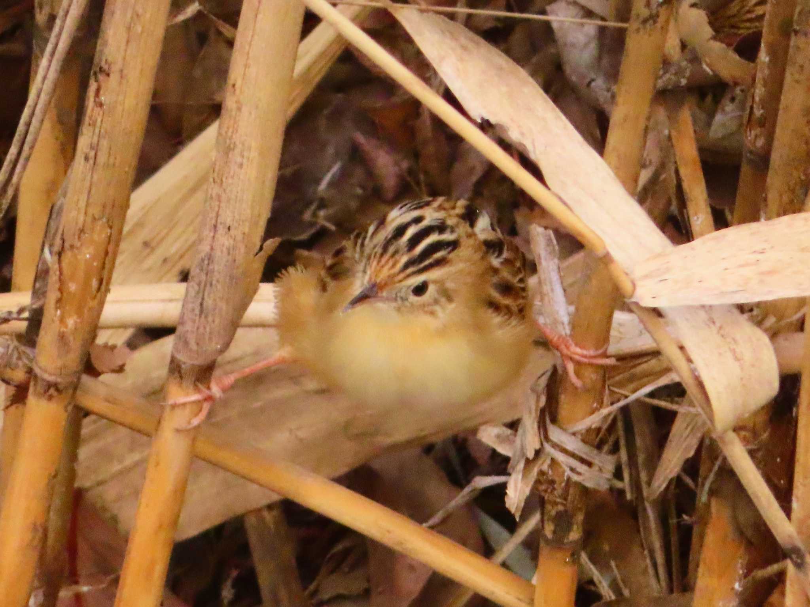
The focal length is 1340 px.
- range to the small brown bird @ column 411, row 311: 25 cm
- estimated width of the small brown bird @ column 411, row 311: 4 cm
